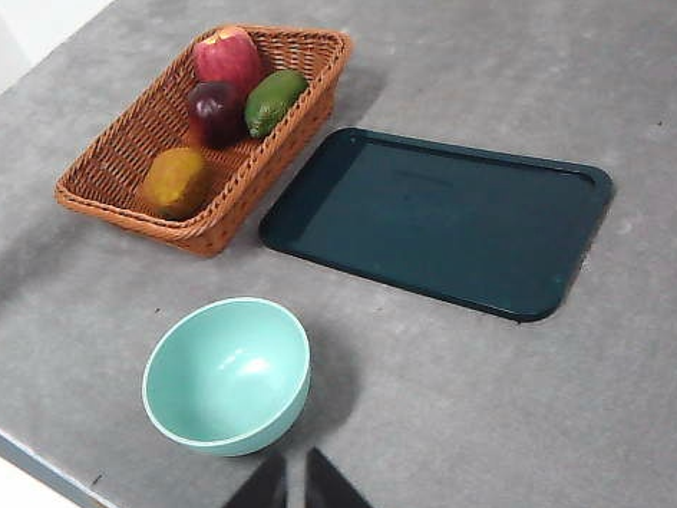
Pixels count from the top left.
The green fruit at 274,99 length?
A: 35 millimetres
B: 74 millimetres
C: 17 millimetres
D: 154 millimetres

B

the depth at the dark tray?
A: 1114 millimetres
B: 545 millimetres

B

What's the straight distance from the bowl at 225,376 over to the red fruit at 228,56?
A: 123 millimetres
B: 356 millimetres
C: 209 millimetres

B

